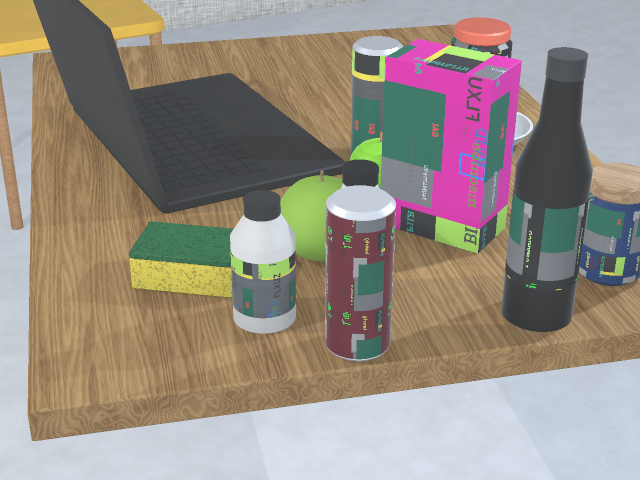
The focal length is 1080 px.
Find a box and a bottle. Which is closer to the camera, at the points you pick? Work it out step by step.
Box: pixel (449, 141), depth ≈ 97.7 cm
Bottle: pixel (550, 203), depth ≈ 84.1 cm
Comparison: 84.1 < 97.7
Closer to the camera: bottle
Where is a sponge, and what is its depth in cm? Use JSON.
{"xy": [182, 259], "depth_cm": 92.9}
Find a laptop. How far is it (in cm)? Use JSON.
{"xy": [180, 121], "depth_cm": 125.2}
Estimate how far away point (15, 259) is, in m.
2.467
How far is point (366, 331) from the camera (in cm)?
84.2
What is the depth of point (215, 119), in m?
1.260
